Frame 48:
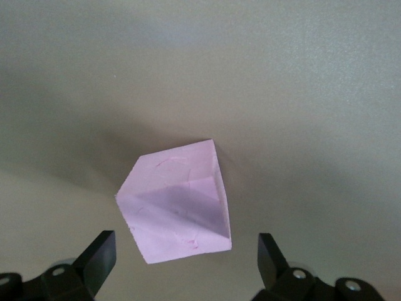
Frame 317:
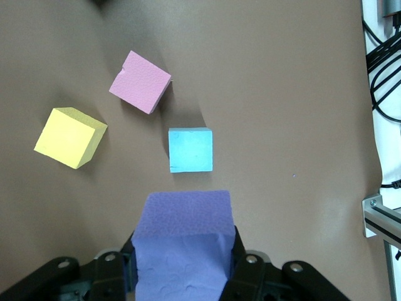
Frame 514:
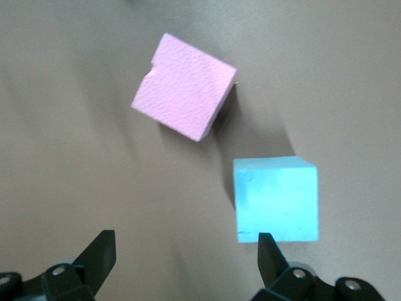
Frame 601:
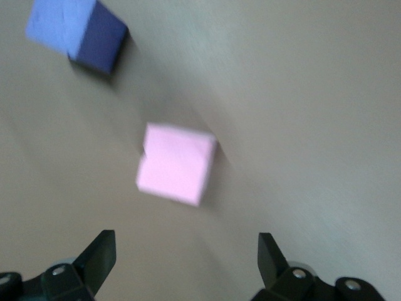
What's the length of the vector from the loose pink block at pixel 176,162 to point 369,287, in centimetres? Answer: 16.2
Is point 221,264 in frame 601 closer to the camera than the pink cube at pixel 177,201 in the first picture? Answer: nope
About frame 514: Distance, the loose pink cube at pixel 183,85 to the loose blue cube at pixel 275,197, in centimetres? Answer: 10.9
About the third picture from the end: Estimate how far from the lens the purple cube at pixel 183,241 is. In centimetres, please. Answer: 12.7
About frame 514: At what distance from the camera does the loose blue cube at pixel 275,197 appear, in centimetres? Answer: 18.4
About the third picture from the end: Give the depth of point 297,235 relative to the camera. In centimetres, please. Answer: 45.5
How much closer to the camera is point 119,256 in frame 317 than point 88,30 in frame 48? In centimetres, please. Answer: 4.6
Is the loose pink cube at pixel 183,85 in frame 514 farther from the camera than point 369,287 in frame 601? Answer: yep
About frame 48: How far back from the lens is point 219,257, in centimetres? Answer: 24.6
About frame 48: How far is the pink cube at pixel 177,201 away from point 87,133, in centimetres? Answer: 10.3
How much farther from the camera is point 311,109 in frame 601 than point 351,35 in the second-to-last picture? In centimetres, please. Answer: 4.1
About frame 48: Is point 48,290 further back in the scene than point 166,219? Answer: nope
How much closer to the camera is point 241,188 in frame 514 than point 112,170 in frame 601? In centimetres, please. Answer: 11.3
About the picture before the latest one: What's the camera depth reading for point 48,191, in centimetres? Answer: 27.6
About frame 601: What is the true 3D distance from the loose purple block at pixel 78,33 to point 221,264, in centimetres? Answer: 28.8
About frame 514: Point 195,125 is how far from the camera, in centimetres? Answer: 18.3
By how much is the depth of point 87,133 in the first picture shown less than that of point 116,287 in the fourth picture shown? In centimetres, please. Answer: 12.2
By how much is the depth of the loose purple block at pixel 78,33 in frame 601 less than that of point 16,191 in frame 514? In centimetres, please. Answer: 5.6
